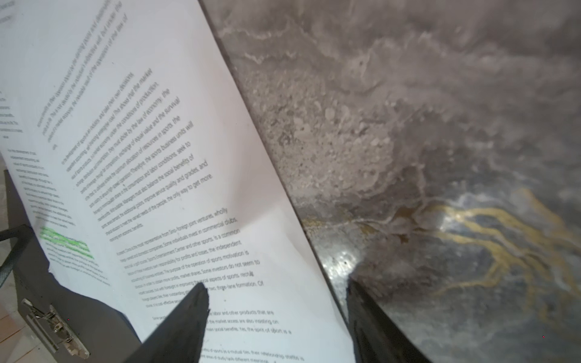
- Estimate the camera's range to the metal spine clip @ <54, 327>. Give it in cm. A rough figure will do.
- 34cm or so.
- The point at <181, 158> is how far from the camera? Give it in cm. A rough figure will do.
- Estimated at 11cm.
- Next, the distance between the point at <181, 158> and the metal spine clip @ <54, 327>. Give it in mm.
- Around 466mm, point to point.
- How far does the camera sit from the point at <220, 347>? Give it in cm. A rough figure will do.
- Looks like 16cm.
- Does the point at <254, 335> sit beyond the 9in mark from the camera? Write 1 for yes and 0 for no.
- 0
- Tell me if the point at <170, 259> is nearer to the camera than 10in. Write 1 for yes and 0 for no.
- 1
